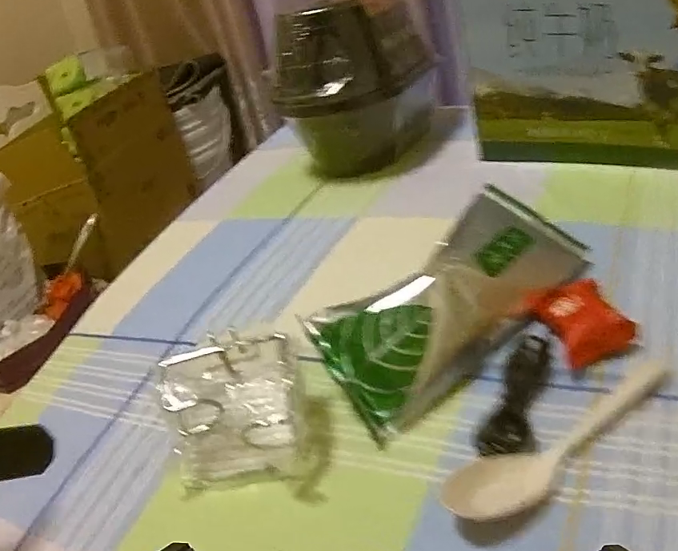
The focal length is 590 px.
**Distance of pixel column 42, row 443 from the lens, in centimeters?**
Estimated at 20.2 cm.

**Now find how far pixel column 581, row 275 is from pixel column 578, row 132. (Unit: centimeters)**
I'd say 18.7 cm.

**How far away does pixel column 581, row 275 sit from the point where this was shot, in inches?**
Maybe 14.8 in.

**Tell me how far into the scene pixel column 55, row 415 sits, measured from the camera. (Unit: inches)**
Roughly 15.5 in from the viewpoint.

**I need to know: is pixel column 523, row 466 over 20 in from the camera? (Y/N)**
N

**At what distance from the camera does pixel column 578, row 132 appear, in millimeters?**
It's roughly 500 mm from the lens.

